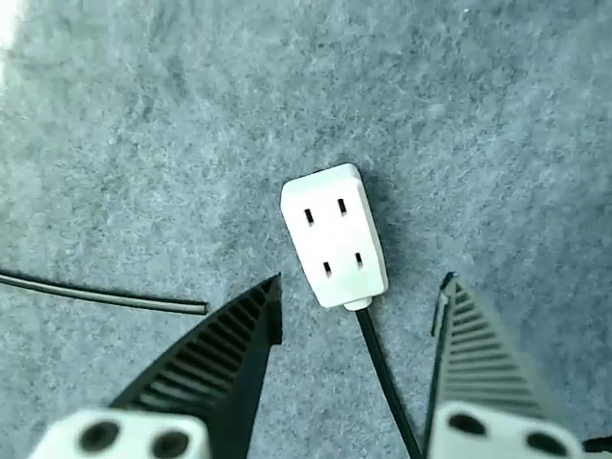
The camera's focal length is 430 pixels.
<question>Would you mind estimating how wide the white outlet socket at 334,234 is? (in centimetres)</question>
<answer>3cm</answer>
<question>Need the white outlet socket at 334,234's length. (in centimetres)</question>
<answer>6cm</answer>
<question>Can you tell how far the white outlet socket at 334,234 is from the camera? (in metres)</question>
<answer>0.15m</answer>
